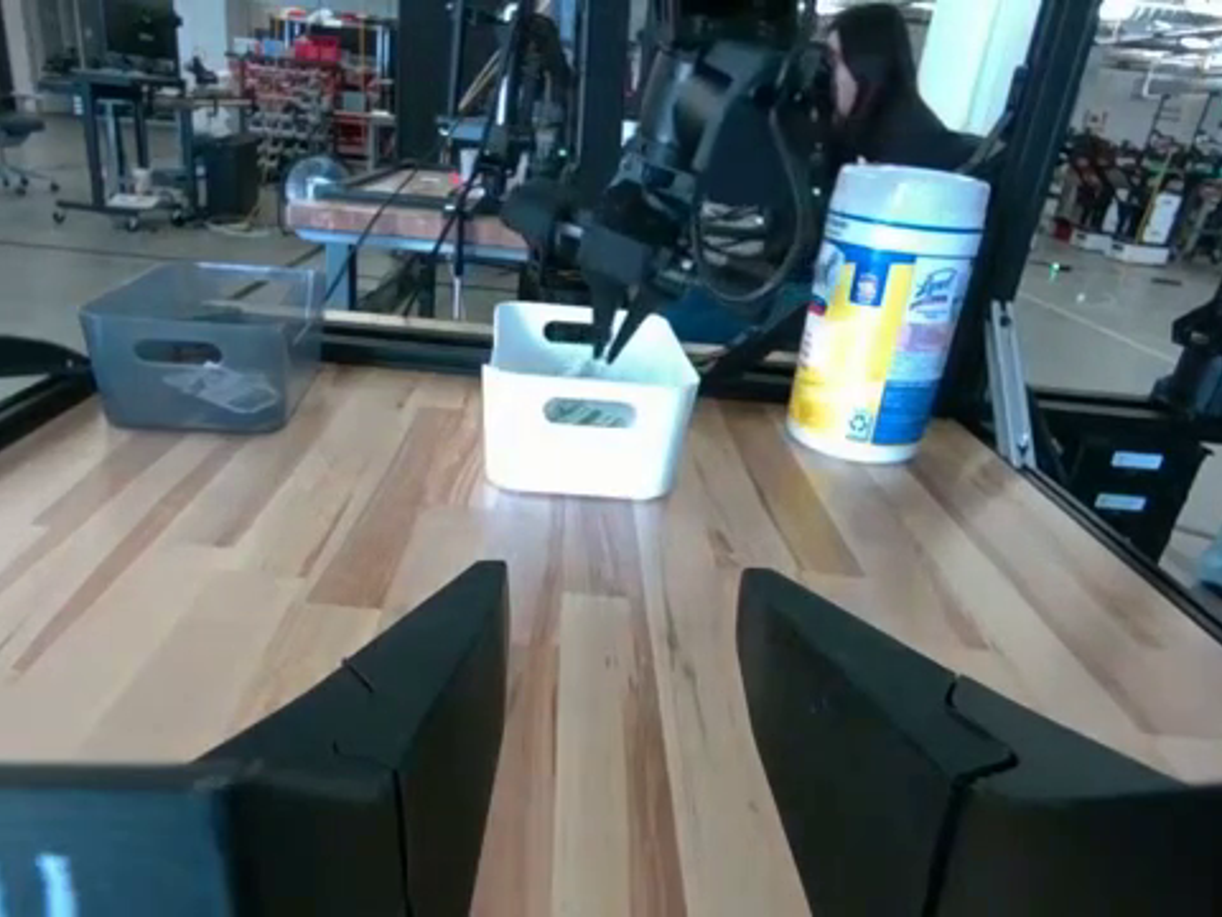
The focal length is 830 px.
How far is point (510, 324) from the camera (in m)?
0.67
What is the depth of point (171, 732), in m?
0.32
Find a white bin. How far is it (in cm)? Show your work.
Pixel: (586, 436)
Edge pixels: (482, 393), (690, 412)
Span in pixels = sqrt((690 - 482)^2 + (412 - 393)^2) = 209 px
True span ≈ 13.1 cm
Depth = focal length * true span / span in pixels = 830 * 13.1 / 209 = 52.0 cm
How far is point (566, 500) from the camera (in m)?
0.54
